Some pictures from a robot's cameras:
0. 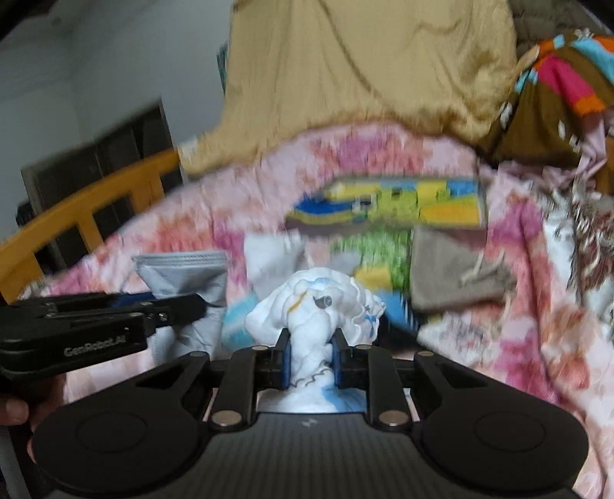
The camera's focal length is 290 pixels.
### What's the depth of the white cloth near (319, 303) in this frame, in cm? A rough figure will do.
14 cm

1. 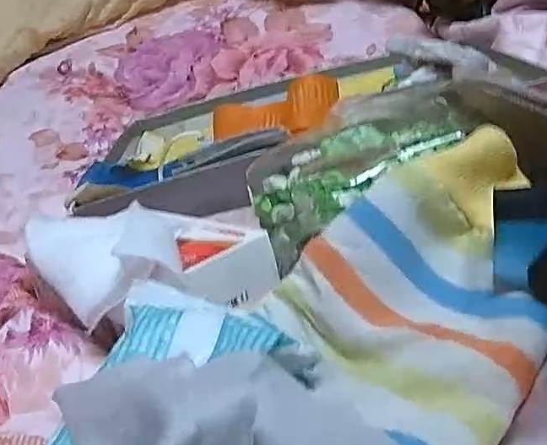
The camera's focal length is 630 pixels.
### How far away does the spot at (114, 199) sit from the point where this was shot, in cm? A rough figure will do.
43 cm

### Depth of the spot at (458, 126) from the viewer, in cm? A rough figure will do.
32 cm

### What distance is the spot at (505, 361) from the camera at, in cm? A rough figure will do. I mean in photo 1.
19 cm

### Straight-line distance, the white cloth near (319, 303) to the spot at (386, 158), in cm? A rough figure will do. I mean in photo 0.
66 cm

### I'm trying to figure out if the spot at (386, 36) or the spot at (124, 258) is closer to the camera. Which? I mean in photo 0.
The spot at (124, 258)

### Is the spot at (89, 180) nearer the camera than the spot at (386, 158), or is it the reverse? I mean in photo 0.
The spot at (386, 158)

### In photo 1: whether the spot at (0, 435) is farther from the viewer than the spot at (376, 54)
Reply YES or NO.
NO

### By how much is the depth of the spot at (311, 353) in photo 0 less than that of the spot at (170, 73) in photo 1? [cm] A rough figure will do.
61 cm

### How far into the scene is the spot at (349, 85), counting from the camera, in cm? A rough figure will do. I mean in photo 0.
81 cm

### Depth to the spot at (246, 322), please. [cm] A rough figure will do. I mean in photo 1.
22 cm

